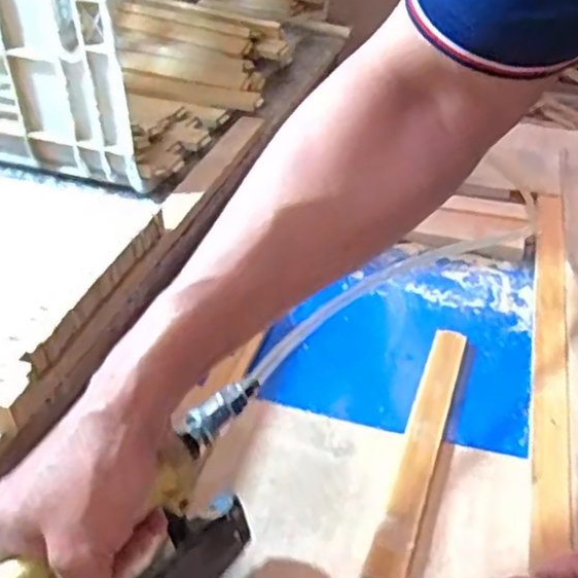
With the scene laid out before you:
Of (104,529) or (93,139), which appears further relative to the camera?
(93,139)

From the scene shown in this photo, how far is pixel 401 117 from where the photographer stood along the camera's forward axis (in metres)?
0.351

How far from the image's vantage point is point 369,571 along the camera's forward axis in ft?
1.624

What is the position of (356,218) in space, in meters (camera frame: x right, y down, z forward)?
(0.037, -0.039, 0.372)

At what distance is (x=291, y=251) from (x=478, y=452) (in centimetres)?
29.0

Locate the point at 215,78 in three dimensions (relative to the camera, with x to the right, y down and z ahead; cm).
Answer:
(-8.9, -25.9, 82.3)

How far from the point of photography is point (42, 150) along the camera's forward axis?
684 millimetres

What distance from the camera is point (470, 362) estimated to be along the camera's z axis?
2.096 feet

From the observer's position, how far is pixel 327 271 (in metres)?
0.384

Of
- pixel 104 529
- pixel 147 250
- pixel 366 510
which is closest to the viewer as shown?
pixel 104 529

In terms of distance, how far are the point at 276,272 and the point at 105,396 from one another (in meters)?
0.105

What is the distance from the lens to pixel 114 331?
22.34 inches

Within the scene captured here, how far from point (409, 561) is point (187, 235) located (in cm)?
32.8

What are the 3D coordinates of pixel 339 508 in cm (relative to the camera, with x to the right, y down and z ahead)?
(3.9, 15.8, 54.1)

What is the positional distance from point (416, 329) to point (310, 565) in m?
0.250

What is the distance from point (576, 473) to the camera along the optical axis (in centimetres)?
53.3

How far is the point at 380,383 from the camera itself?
2.115 ft

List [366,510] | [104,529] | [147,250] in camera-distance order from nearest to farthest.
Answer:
[104,529] → [366,510] → [147,250]

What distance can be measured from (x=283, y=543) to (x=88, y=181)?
0.388m

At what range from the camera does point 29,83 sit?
636 mm

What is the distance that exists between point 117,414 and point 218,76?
564 mm

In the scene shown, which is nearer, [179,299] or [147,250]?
[179,299]
